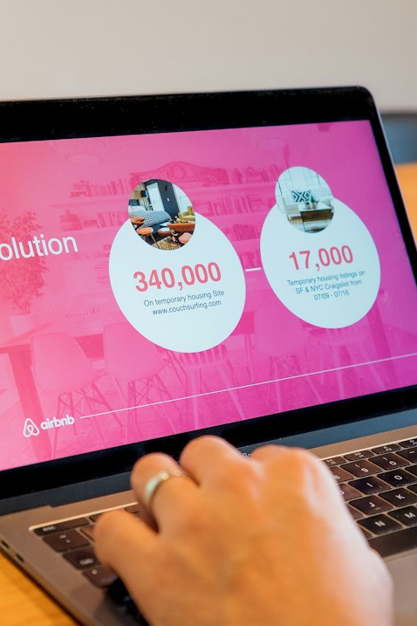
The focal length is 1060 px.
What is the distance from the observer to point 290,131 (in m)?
0.77

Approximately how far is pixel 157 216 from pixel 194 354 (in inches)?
3.7

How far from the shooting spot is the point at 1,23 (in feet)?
9.28

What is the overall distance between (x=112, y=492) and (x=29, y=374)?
0.09 meters

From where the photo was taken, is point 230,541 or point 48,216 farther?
point 48,216

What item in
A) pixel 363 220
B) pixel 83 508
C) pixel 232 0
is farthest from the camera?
pixel 232 0

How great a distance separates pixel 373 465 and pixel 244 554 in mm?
226

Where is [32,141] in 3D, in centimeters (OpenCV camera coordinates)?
(-11, -11, 69)

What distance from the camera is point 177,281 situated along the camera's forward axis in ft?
2.31

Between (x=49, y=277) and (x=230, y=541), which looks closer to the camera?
(x=230, y=541)

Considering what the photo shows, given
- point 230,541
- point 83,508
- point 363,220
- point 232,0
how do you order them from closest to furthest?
point 230,541
point 83,508
point 363,220
point 232,0

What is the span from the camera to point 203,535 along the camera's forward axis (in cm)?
50

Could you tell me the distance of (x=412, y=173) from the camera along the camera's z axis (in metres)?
1.75

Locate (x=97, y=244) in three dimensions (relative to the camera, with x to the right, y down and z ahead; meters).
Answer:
(-0.07, -0.04, 0.68)

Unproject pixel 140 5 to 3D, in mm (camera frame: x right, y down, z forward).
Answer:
(-183, -847, 2994)

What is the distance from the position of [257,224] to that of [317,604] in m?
0.34

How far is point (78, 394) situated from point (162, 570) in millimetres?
186

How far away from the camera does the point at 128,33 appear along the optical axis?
3013 mm

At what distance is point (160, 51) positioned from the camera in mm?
3077

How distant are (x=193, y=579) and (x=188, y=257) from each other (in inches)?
11.0

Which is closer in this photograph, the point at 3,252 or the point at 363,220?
the point at 3,252

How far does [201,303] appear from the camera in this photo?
0.71 meters

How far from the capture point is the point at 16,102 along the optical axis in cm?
68
